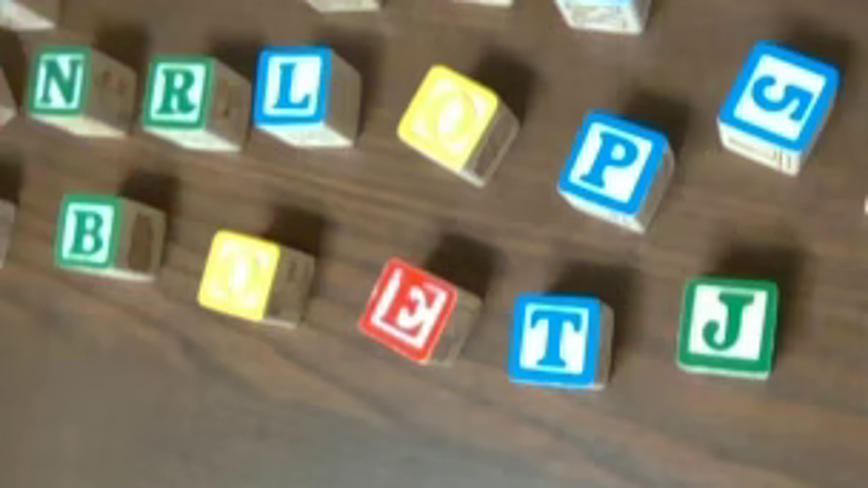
To correct an aim that landed on the yellow block @ (449,115) when the yellow cube @ (258,272) was the target, which way in the image should it move, right or left? Answer in JSON.
Answer:
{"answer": "left"}
If every pixel's x is replaced by image width minus x, does the yellow block @ (449,115) then sit to the left or right of the yellow cube @ (258,272)? Answer in JSON.
Answer:
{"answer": "left"}
